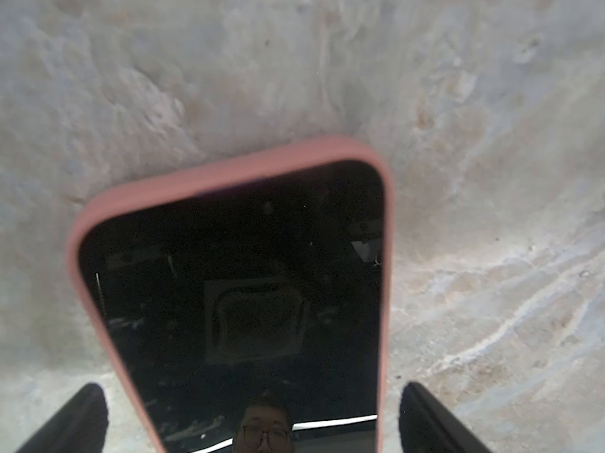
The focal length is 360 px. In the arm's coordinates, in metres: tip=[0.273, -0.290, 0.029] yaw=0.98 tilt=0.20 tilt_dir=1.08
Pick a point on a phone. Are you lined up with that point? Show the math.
Phone: at (236, 302)
Where the gripper would land: (243, 377)
Gap right in the picture ≈ -0.001 m
Gap up in the picture ≈ 0.026 m
Picture right, in the arm's axes = (cos(yaw), sin(yaw)) = (cos(0.98), sin(0.98)) = (0.557, 0.830)
Picture up, in the arm's axes = (-sin(yaw), cos(yaw)) = (-0.830, 0.557)
Move = gap right × picture right + gap up × picture up = -0.001 × (0.557, 0.830) + 0.026 × (-0.830, 0.557) = (-0.022, 0.014) m
Goal = tip + move = (0.273, -0.290) + (-0.022, 0.014) = (0.251, -0.276) m
Length of the move = √((-0.022)² + 0.014²) = 0.026 m
Lined up (within 0.02 m)? 0.026 ≥ 0.02, so no
